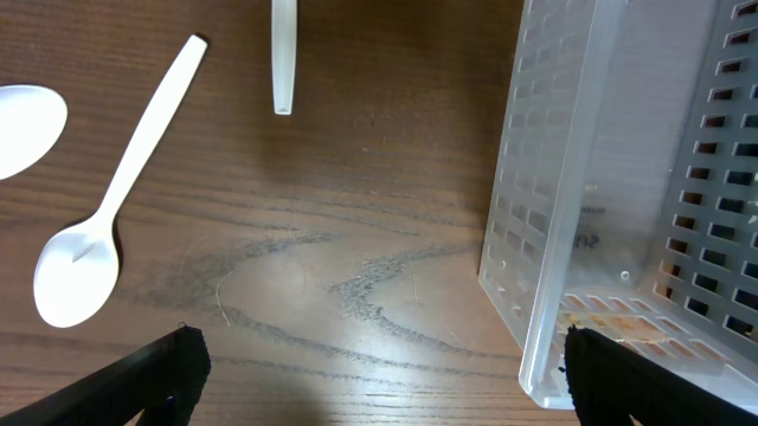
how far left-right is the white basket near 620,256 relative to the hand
right by 5.5 inches
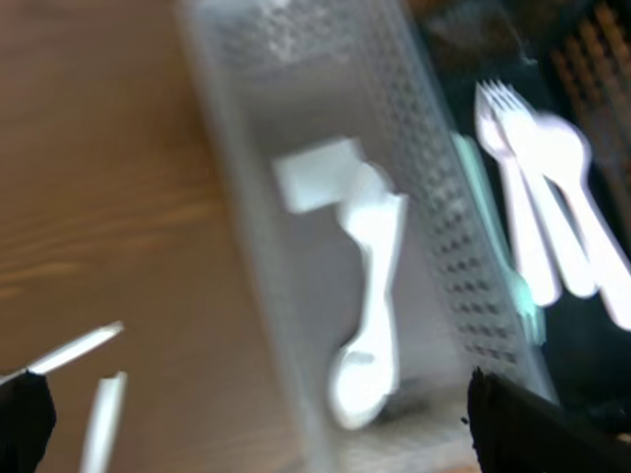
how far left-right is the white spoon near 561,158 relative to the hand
right by 8.4 inches
